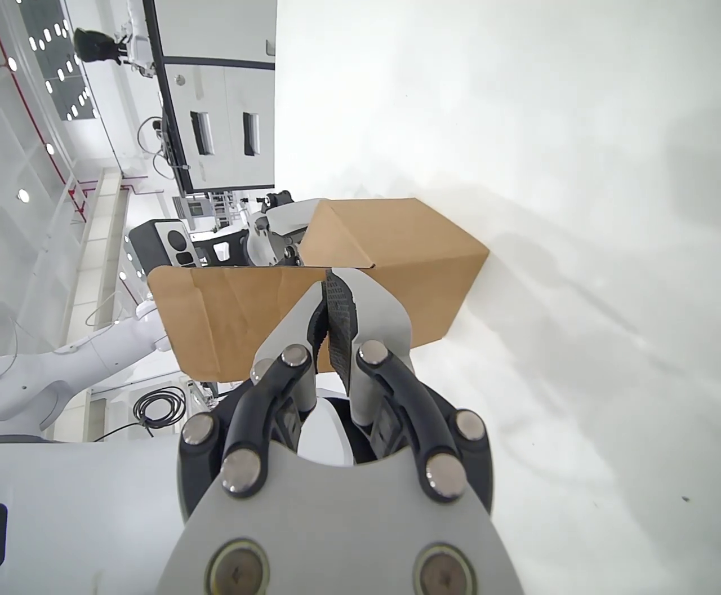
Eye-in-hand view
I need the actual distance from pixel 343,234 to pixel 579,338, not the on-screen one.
~0.126 m

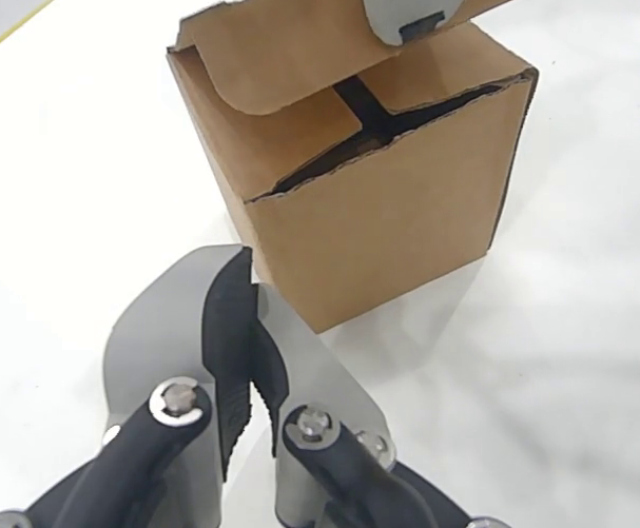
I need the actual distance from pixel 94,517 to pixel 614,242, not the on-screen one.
~0.199 m

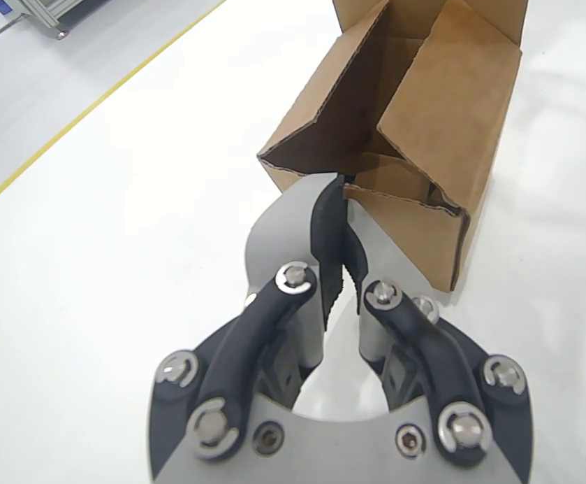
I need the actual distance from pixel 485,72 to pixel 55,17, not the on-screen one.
~3.092 m

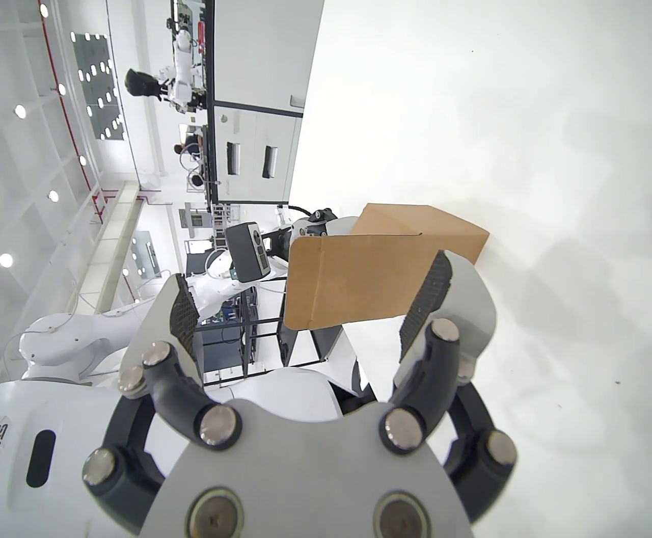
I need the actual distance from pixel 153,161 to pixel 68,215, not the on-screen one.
~2.136 m

